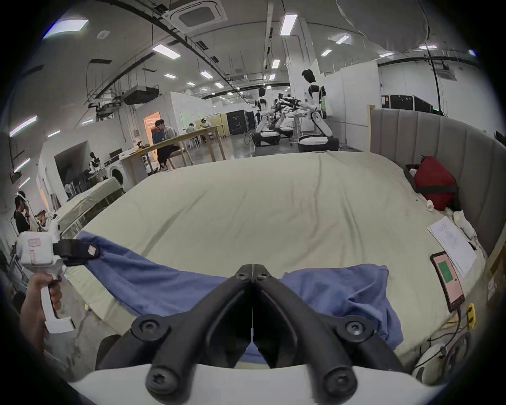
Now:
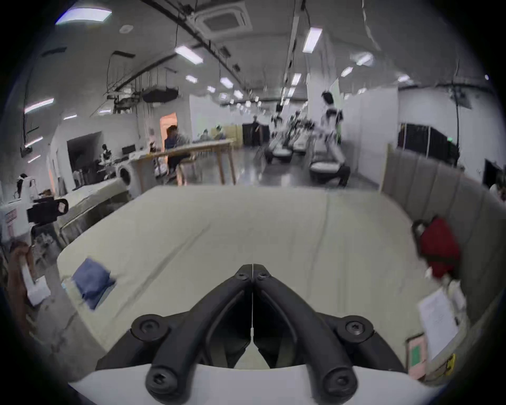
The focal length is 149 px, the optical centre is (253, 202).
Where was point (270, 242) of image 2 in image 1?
[270, 192]
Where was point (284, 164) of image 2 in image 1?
[273, 145]
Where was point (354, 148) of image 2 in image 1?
[340, 123]
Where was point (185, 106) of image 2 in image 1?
[167, 103]
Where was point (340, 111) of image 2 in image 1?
[322, 87]
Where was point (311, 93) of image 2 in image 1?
[293, 76]
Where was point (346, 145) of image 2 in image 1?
[333, 121]
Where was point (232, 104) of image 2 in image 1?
[213, 95]
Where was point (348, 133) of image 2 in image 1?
[332, 109]
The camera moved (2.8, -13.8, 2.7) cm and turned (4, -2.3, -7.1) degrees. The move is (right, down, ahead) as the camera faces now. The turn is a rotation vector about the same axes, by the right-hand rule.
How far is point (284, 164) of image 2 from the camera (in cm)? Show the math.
Same point in image 1: (273, 145)
Lens distortion: small
Without the rotation = (273, 145) rotated by (-4, 2.3, 7.1) degrees = (285, 159)
Shift in y = 159 − 164 = -5 px, too small to triangulate
Estimated depth ≈ 368.1 cm
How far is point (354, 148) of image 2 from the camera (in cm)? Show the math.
Same point in image 1: (340, 123)
Lens distortion: too large to triangulate
Estimated depth ≈ 267.5 cm
